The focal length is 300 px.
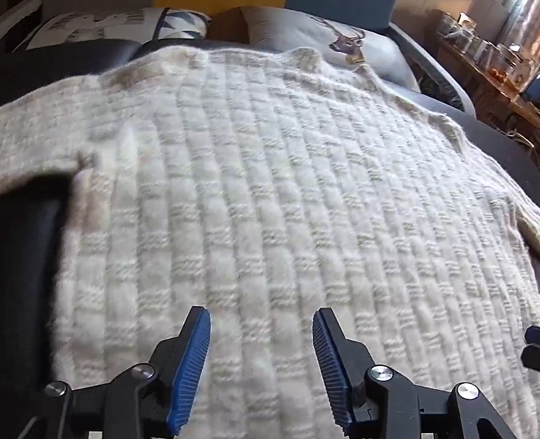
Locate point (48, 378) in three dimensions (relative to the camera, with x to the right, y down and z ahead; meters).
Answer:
(-0.105, 0.075, 0.099)

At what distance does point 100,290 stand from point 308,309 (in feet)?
0.320

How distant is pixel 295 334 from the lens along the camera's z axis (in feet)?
0.415

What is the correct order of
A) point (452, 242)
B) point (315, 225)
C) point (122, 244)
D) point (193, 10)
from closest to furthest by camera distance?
point (122, 244) → point (315, 225) → point (452, 242) → point (193, 10)

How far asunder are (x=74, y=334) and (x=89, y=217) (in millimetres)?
67

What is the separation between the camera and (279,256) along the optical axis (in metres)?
0.147

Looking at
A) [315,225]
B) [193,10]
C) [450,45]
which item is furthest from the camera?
[450,45]

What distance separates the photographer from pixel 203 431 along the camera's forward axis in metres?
0.094

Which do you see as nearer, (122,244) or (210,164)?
(122,244)

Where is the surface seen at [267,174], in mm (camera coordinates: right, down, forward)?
(-2, -27, 179)

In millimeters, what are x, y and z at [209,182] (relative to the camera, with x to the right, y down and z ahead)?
(-34, -21, 165)

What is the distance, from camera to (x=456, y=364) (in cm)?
14.4

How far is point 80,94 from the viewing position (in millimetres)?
204

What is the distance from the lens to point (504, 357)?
153 millimetres

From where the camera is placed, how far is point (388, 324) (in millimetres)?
151

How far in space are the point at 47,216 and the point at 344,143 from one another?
22.2 cm

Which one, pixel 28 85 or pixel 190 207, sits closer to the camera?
pixel 190 207

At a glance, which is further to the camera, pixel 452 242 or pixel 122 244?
pixel 452 242

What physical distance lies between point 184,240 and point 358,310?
0.318 feet

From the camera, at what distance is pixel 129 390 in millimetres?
59

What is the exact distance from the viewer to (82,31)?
462 millimetres

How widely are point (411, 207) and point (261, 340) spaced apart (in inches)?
6.16
